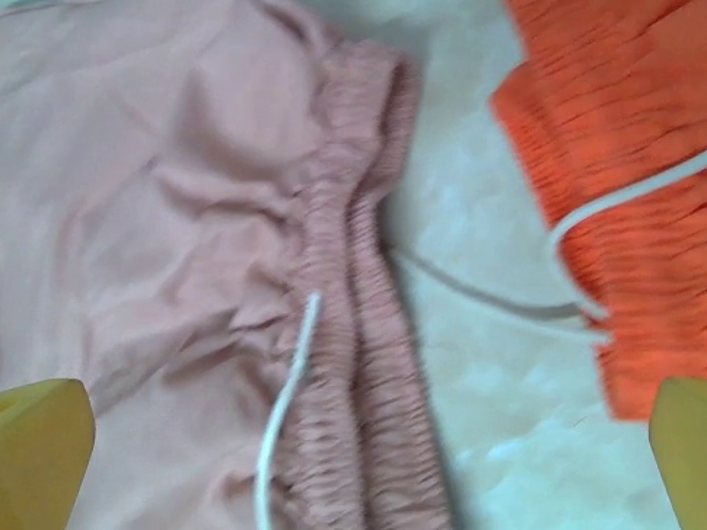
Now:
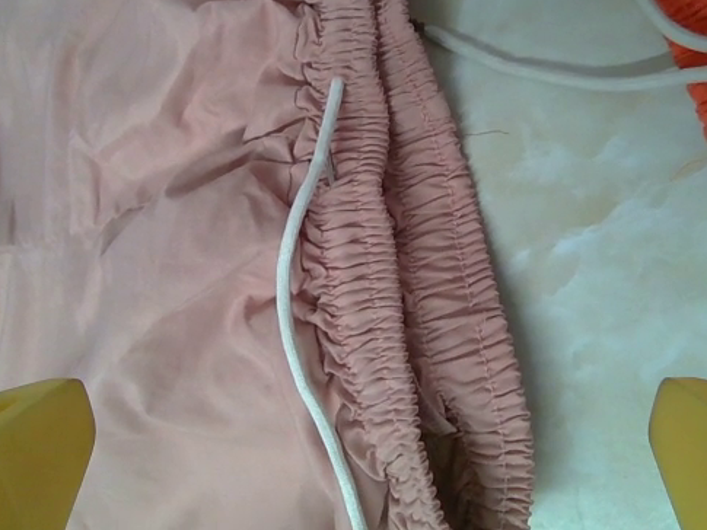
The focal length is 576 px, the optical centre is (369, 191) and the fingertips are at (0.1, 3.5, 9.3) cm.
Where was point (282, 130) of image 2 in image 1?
[265, 326]
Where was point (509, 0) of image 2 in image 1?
[458, 238]
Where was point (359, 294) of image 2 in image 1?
[327, 487]
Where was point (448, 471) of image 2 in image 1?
out of view
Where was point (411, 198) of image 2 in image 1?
[373, 398]
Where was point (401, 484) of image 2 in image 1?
out of view
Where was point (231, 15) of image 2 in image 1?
[225, 218]
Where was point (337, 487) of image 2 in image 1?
out of view
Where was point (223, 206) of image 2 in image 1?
[212, 397]
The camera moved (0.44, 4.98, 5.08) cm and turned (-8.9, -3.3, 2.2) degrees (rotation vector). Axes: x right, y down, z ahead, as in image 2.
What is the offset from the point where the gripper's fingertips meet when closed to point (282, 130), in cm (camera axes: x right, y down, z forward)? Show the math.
In image 1: (265, 326)
Lens distortion: small
With the camera's turn undone = (265, 326) rotated by (8.9, 3.3, -2.2) degrees = (304, 237)
Parallax in y = 237 - 130 = 107 px
Pixels from centre = 237 - 191 = 46 px
Depth = (focal length * move down - pixels from centre * move ahead) / parallax = (576 * 4.98 - 46 * 5.08) / 107 = (2868.48 - 233.68) / 107 = 2634.8 / 107 = 24.6 cm
Right of the camera = (x - centre x) * depth / focal length = (282 - 369) * 24.6 / 576 = -3.7 cm
Down from the camera = (y - centre y) * depth / focal length = (130 - 191) * 24.6 / 576 = -2.6 cm
Offset = (right, down, depth) - fingertips = (-3.7, -2.6, 24.6) - (0.1, 3.5, 9.3) = (-3.8, -6.1, 15.3) cm
Would the fingertips close on that exact spot? no
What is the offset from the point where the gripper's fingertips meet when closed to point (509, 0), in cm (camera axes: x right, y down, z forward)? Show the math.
In image 1: (458, 238)
Lens distortion: small
With the camera's turn undone = (458, 238) rotated by (8.9, 3.3, -2.2) degrees = (492, 144)
Parallax in y = 144 - 0 = 144 px
Pixels from centre = 144 - 191 = -47 px
Depth = (focal length * move down - pixels from centre * move ahead) / parallax = (576 * 4.98 - (-47) * 5.08) / 144 = (2868.48 - (-238.76)) / 144 = 3107.24 / 144 = 21.6 cm
Right of the camera = (x - centre x) * depth / focal length = (509 - 369) * 21.6 / 576 = 5.2 cm
Down from the camera = (y - centre y) * depth / focal length = (0 - 191) * 21.6 / 576 = -7.2 cm
Offset = (right, down, depth) - fingertips = (5.2, -7.2, 21.6) - (0.1, 3.5, 9.3) = (5.1, -10.7, 12.3) cm
Would the fingertips close on that exact spot? no
